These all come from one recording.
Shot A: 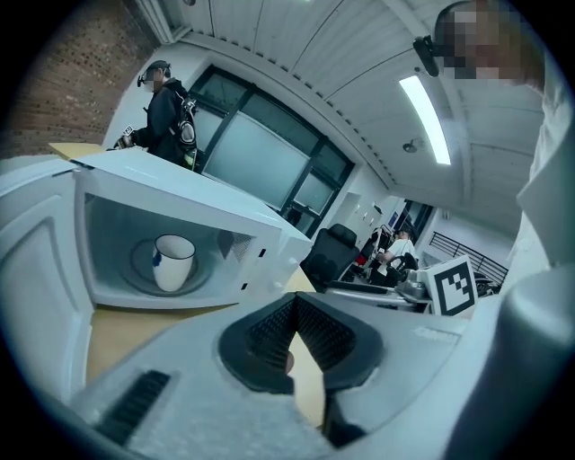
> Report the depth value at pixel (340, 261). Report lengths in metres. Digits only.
1.36
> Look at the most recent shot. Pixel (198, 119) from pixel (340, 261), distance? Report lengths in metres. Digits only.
3.03
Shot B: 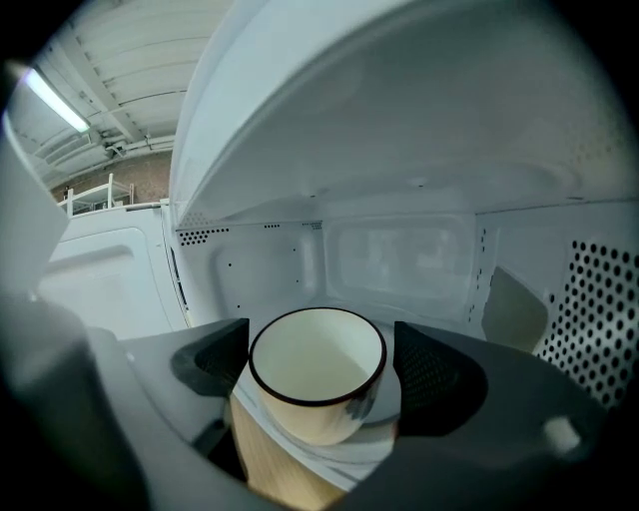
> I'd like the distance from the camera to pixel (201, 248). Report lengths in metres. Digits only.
0.14
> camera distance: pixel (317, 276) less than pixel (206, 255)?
No
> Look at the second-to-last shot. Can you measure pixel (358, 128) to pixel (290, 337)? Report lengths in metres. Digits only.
2.90
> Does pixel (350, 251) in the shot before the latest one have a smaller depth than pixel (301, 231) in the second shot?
No
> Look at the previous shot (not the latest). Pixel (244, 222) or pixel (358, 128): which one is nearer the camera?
pixel (244, 222)
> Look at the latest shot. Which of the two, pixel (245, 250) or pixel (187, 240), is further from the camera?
pixel (245, 250)
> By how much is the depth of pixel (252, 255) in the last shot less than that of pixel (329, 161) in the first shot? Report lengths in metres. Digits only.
2.39
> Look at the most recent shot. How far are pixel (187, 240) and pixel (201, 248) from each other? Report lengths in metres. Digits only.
0.02
